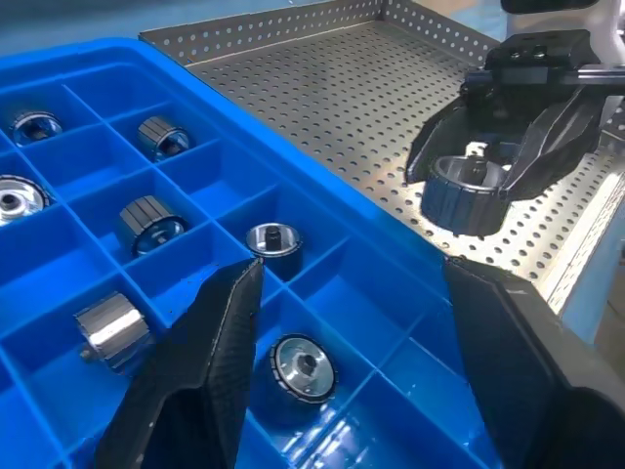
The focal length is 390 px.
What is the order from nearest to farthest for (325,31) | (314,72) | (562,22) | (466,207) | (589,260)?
(466,207), (562,22), (589,260), (314,72), (325,31)

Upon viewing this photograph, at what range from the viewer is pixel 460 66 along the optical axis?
0.503 meters

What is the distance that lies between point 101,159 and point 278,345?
0.180m

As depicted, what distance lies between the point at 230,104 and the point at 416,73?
0.308m

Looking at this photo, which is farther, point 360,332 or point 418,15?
point 418,15

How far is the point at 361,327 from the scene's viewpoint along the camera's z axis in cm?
20.7

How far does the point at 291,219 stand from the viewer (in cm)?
23.4

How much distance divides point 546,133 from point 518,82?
1.68 inches

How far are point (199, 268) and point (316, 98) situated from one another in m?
0.246

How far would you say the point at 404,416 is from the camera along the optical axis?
0.518 feet

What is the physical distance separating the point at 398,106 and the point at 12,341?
37.6 centimetres

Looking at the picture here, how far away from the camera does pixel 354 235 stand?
0.205 meters

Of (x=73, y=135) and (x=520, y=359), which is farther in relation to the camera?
(x=73, y=135)

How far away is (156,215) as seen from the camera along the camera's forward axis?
197 mm

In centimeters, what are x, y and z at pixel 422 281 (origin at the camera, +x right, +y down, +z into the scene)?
(5.3, 2.3, 18.8)

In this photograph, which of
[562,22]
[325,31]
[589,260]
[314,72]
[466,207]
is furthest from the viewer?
[325,31]

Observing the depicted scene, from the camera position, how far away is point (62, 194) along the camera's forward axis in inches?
9.32

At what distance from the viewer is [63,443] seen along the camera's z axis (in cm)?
13.0

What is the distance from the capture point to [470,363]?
0.085m

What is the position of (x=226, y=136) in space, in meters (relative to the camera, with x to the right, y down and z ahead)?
(-0.056, -0.063, 0.242)

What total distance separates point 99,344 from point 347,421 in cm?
11.0

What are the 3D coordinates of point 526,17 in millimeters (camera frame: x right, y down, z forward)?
(103, -106, 183)

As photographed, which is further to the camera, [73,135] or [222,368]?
[73,135]
